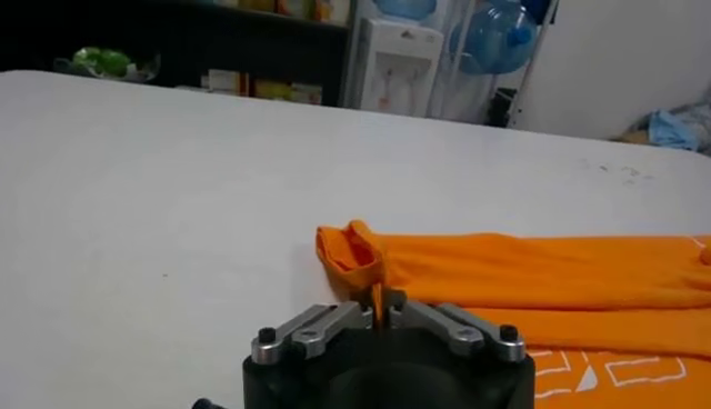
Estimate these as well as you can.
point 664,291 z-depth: 27 cm
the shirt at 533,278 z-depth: 27 cm
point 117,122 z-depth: 42 cm
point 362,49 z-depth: 151 cm
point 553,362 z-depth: 24 cm
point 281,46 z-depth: 169 cm
